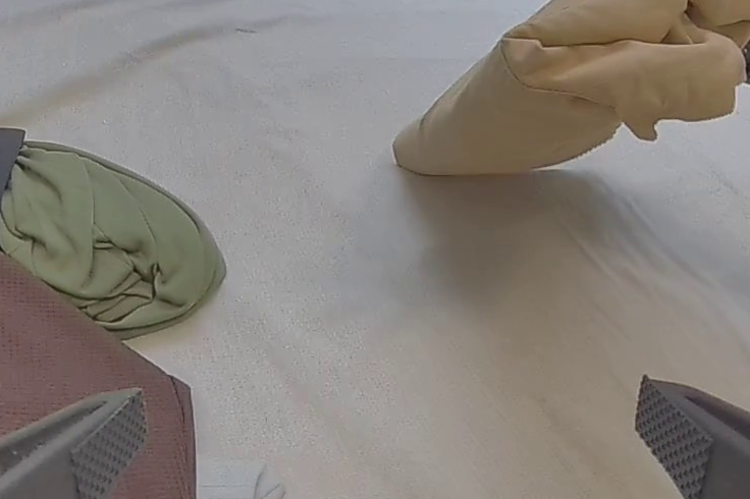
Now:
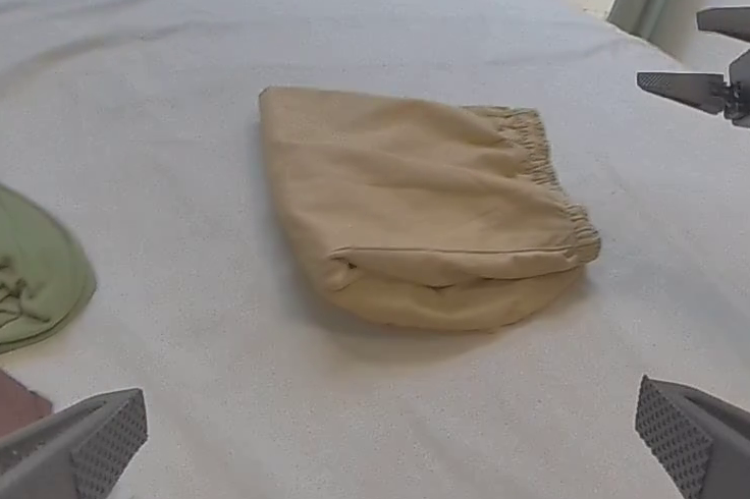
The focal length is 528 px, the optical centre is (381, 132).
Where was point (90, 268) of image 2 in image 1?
[218, 254]
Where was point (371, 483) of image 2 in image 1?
[511, 470]
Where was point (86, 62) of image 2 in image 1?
[190, 54]
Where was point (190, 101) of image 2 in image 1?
[297, 92]
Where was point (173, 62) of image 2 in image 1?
[276, 55]
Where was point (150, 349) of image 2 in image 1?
[284, 335]
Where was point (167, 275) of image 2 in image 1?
[295, 262]
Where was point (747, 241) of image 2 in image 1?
out of view
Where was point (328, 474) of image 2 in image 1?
[469, 461]
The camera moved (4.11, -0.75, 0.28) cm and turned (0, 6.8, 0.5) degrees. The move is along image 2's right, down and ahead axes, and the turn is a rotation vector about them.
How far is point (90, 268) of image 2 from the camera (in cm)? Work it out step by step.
Match in image 1: (218, 254)
Lens distortion: too large to triangulate
Depth by eye: about 27.9 cm
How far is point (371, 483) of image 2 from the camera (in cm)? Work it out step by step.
Match in image 1: (511, 470)
Lens distortion: too large to triangulate
Depth by eye: about 22.3 cm
